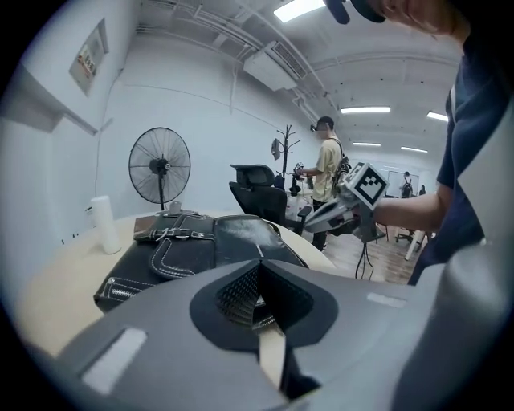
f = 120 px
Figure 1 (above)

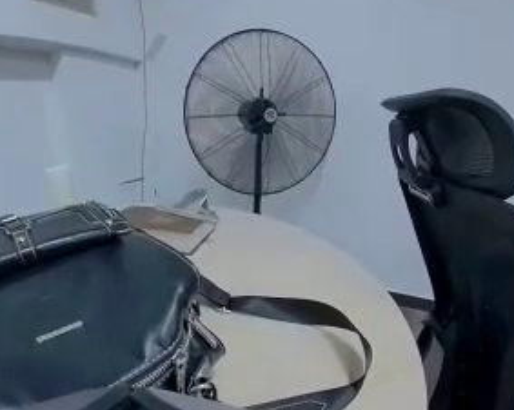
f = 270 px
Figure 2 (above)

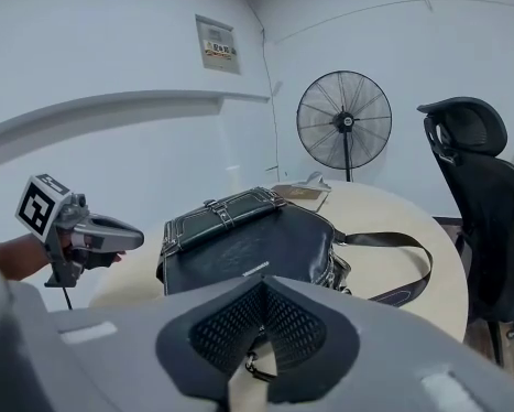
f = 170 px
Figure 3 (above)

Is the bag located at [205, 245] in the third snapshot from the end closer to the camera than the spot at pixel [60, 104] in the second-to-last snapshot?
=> yes
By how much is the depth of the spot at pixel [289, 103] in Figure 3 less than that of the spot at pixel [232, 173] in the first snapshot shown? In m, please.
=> 0.40 m
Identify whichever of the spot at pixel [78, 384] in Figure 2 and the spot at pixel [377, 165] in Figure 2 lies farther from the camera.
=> the spot at pixel [377, 165] in Figure 2
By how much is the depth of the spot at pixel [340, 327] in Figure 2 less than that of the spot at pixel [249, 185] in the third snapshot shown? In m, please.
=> 1.32 m
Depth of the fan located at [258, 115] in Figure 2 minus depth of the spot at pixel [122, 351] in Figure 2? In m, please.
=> roughly 1.25 m
